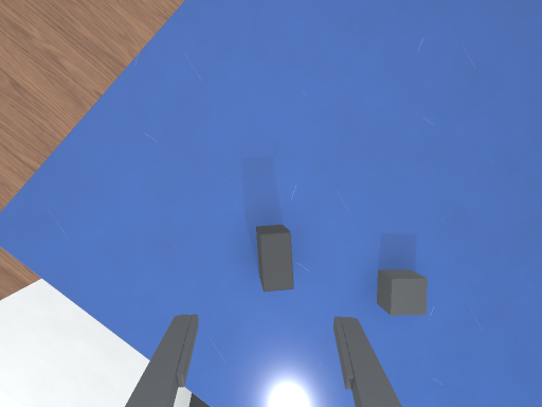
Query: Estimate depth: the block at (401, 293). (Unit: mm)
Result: Around 452 millimetres.
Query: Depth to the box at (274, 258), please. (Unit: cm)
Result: Around 41.0 centimetres.
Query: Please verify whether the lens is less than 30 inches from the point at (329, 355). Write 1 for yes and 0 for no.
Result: 1
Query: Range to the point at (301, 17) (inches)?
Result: Around 18.2 inches.
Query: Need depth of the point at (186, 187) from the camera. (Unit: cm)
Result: Around 46.2 centimetres.
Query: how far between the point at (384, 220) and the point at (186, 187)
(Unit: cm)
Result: Around 25.2 centimetres.
